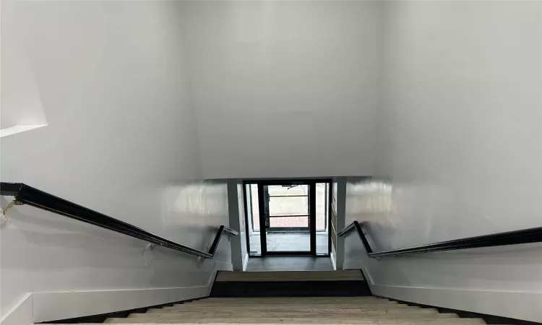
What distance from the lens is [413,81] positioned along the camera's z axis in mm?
2969

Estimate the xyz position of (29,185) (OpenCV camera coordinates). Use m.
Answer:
(-0.83, 0.08, 1.30)

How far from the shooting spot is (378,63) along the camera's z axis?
4074 millimetres

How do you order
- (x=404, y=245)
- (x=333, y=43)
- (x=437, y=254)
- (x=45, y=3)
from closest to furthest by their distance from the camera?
(x=45, y=3) → (x=437, y=254) → (x=404, y=245) → (x=333, y=43)

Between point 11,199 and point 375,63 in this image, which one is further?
point 375,63

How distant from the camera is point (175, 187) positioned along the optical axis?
3504 millimetres

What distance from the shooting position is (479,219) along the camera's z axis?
1928 millimetres

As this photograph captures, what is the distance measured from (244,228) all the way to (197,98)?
498 centimetres

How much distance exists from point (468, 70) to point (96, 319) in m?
2.29

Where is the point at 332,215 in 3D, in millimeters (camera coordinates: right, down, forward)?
(1440, 1252, 8961)

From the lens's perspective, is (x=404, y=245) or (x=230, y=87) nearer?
(x=404, y=245)

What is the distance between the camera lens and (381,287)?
14.1ft

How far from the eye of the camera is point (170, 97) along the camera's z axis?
11.2 ft

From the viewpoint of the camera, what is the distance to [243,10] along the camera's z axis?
12.7 feet

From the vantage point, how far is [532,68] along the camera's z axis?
146 centimetres

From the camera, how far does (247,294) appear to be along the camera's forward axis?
16.4 ft

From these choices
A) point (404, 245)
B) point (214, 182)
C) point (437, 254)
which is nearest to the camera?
point (437, 254)

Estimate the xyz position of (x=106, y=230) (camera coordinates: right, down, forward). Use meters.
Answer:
(-0.88, 0.36, 2.03)

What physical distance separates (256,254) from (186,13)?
674 cm

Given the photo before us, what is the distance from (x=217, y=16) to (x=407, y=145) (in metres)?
2.30

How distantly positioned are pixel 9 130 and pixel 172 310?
6.11ft

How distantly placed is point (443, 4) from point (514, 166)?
1.19 metres

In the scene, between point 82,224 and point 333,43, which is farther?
point 333,43
